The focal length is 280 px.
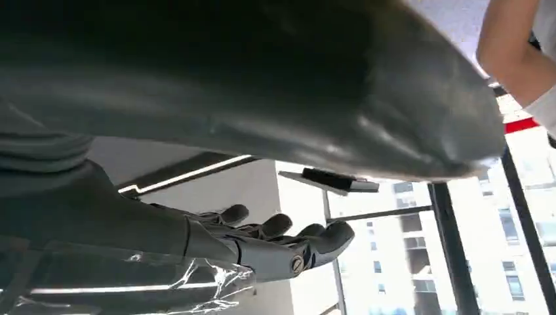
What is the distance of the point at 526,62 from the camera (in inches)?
24.53

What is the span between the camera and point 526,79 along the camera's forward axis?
633 millimetres
